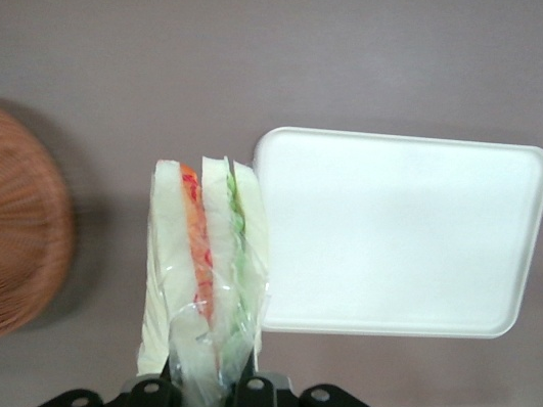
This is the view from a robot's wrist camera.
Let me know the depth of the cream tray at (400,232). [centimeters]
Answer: 52.1 cm
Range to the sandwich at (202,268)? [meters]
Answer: 0.164 m
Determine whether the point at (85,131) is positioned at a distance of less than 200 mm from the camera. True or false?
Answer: false
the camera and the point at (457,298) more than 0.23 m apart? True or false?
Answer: true
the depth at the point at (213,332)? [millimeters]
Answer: 145 mm
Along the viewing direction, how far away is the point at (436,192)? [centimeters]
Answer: 51.6 cm
